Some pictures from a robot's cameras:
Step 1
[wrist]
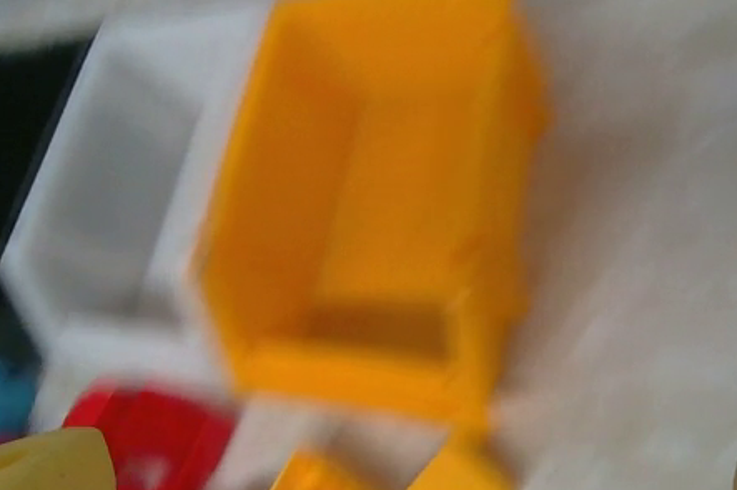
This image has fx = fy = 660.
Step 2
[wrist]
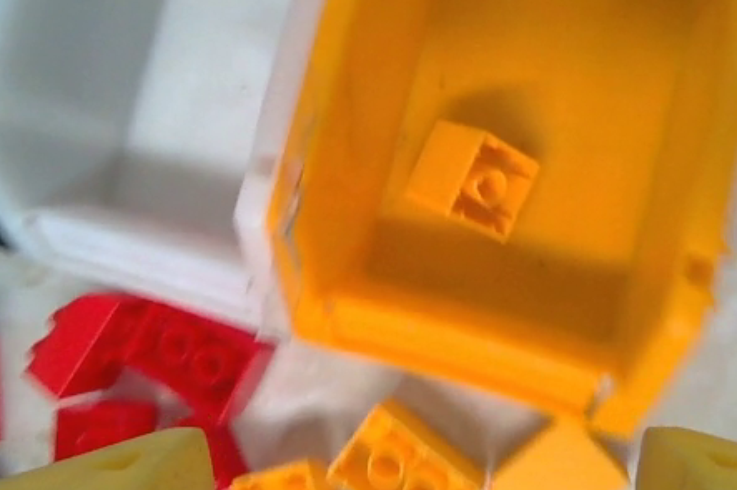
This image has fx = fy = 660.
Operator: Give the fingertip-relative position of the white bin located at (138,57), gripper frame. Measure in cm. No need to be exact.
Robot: You'd move 12 cm left, 1 cm up and 22 cm forward.
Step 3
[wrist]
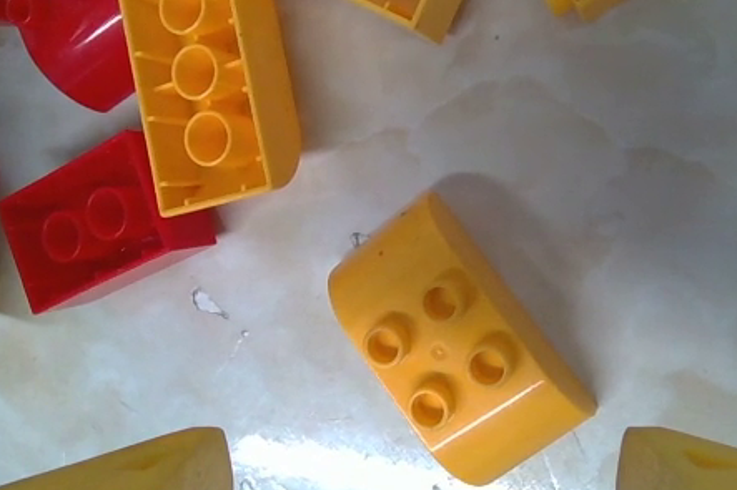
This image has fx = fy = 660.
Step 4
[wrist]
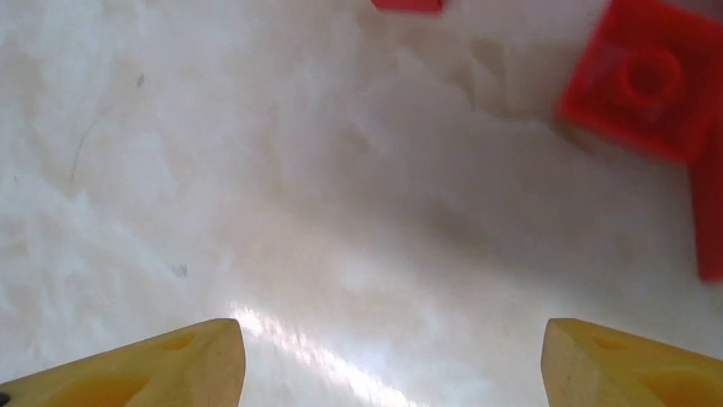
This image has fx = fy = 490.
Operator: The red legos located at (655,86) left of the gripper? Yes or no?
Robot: no
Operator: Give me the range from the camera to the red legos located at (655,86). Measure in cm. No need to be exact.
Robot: Estimated at 11 cm.
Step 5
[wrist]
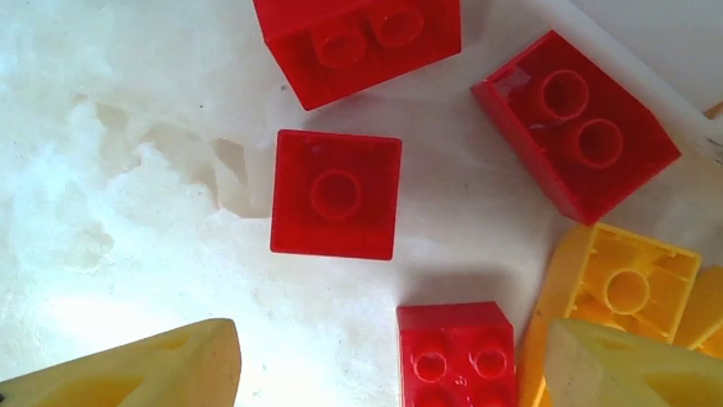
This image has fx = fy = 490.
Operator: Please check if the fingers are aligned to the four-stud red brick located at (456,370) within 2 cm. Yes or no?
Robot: no
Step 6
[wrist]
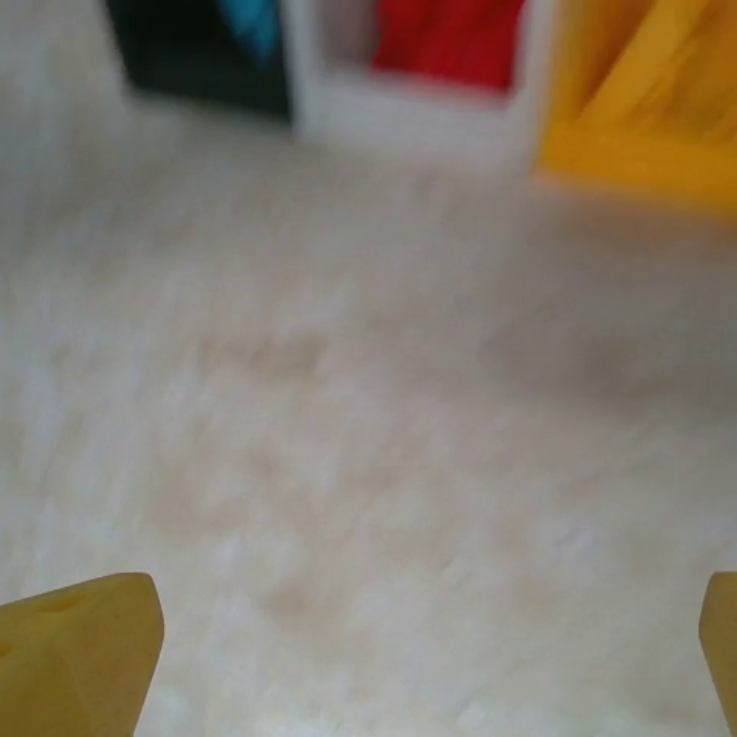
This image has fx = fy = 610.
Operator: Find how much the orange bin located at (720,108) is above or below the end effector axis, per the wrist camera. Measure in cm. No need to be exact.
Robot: That's 6 cm up, gripper frame.
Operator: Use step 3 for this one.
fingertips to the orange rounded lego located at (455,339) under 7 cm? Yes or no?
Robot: yes
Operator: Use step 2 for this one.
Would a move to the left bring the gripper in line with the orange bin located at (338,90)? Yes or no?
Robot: yes
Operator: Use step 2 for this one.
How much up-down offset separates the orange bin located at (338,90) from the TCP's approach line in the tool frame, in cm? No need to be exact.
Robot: Move 2 cm up.
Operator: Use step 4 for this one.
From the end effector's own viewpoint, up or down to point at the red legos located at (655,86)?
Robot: Nudge it up.
